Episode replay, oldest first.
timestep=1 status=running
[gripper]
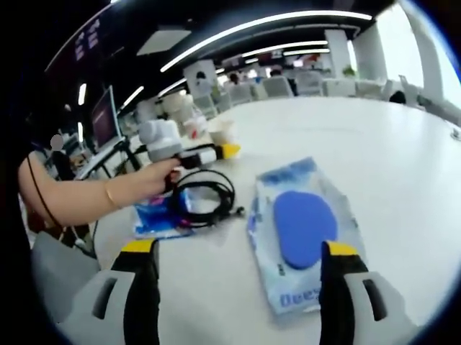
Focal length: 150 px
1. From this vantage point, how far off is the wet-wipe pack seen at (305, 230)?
~0.15 m
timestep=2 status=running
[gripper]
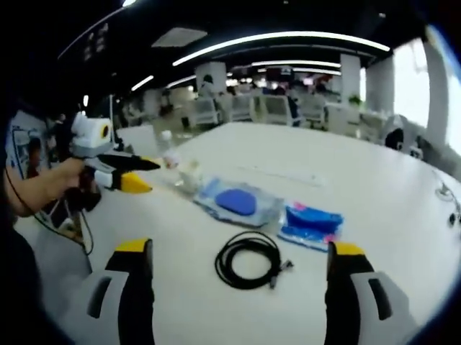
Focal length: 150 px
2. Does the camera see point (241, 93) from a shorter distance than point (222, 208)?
no
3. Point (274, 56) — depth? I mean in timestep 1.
~2.45 m
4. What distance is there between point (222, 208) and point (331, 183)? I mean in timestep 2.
~0.33 m
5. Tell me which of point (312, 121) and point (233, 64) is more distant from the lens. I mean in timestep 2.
point (233, 64)
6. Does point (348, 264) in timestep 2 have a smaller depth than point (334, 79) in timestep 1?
yes
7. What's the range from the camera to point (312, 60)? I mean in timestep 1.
~3.55 m
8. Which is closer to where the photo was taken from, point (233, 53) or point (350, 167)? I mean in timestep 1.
point (350, 167)
